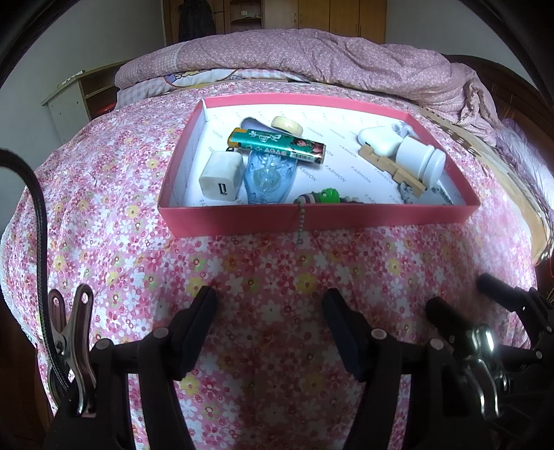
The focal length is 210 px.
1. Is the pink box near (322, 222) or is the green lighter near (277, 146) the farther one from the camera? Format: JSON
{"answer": "green lighter"}
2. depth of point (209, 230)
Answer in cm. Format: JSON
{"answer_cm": 13.5}
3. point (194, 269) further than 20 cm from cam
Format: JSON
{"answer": false}
